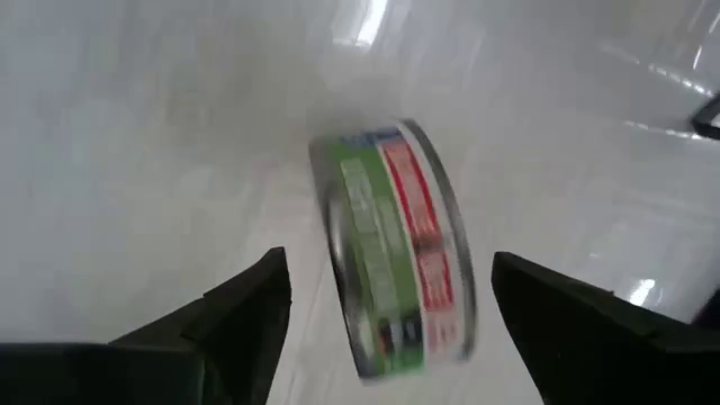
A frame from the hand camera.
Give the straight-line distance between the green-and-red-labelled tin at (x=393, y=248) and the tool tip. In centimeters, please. 2.2 centimeters
